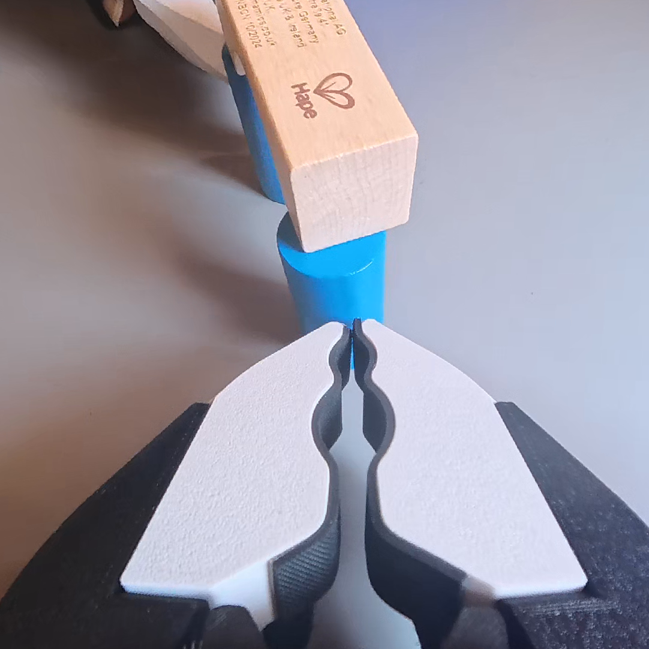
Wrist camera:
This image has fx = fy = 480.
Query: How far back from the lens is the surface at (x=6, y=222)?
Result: 227 millimetres.
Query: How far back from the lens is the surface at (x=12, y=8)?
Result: 304 millimetres.
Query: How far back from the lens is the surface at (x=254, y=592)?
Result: 64 millimetres.
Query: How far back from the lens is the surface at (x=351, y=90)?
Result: 112 millimetres.
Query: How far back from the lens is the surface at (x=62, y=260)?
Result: 214 millimetres.
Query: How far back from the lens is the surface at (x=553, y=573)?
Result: 61 millimetres.
